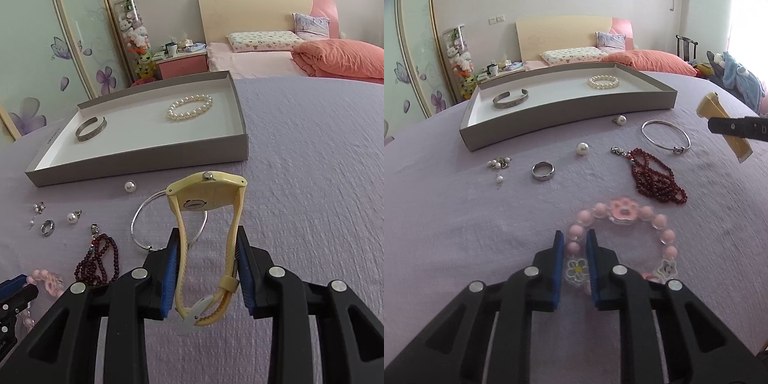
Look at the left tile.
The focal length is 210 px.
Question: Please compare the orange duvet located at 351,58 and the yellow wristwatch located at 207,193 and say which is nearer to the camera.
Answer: The yellow wristwatch

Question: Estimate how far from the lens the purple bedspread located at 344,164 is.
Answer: 18.2 centimeters

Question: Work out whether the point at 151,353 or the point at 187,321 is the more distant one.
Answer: The point at 151,353

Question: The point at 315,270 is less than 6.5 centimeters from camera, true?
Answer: No

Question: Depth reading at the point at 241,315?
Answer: 12.4 centimeters

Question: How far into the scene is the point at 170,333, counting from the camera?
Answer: 12.6 centimeters

